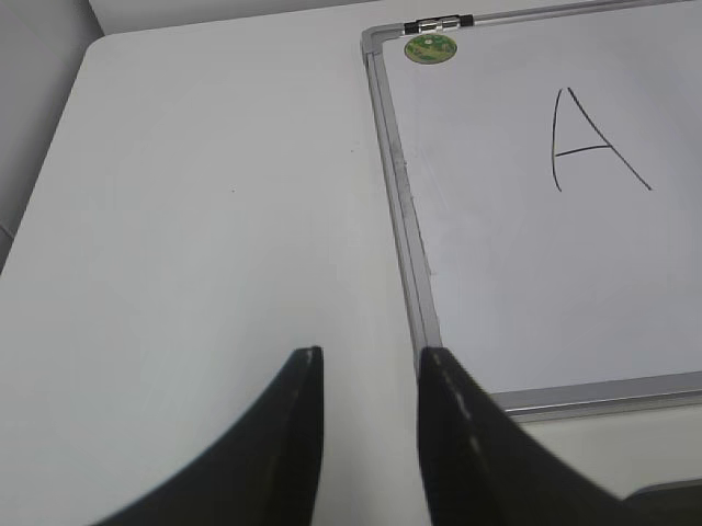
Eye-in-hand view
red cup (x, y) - Not in the image.
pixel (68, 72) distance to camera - 24.7 inches.
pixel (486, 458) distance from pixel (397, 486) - 10.5 inches.
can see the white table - Yes.
